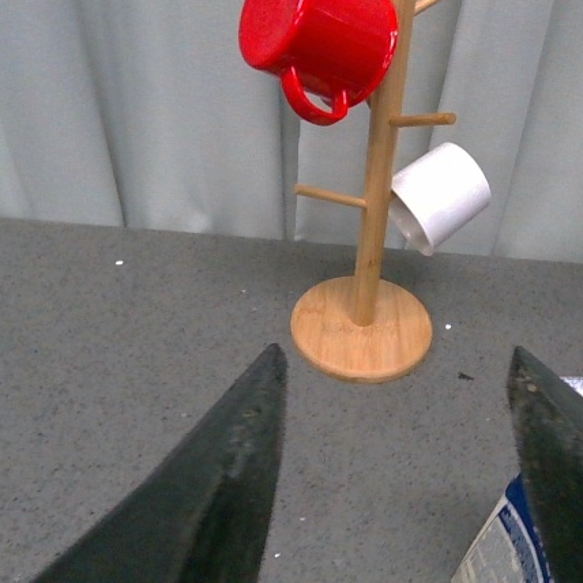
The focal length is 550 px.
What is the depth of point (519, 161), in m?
0.560
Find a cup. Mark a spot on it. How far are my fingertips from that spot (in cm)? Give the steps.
Where the fingertips would meet: pixel (389, 379), depth ≈ 10.2 cm
Cup: pixel (322, 32), depth ≈ 29.6 cm
Forward = object depth - fingertip depth = 29.6 - 10.2 = 19.4 cm
Right of the fingertips ≈ -2.0 cm
Down from the fingertips ≈ -14.9 cm
Distance = sqrt(forward^2 + right^2 + down^2) = sqrt(19.4^2 + (-2.0)^2 + (-14.9)^2) = 24.5 cm
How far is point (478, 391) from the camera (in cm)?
45.7
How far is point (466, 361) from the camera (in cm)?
48.4
